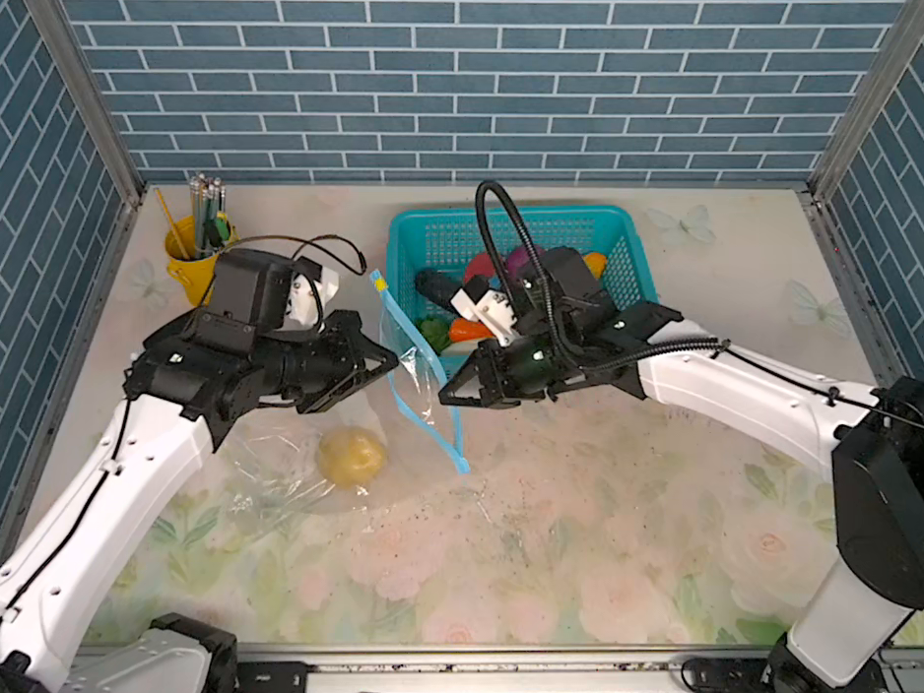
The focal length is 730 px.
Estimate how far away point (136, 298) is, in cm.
109.2
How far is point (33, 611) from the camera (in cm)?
41.2
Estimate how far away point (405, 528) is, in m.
0.871
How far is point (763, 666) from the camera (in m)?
0.771
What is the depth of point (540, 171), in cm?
125.7
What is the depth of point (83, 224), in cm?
112.5
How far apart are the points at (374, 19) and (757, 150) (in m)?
0.678
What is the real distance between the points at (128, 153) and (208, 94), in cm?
20.2
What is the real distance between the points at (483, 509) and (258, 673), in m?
0.301
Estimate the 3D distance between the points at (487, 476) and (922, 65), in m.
0.831
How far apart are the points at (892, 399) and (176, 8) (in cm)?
96.6
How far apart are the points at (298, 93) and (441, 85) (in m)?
0.222
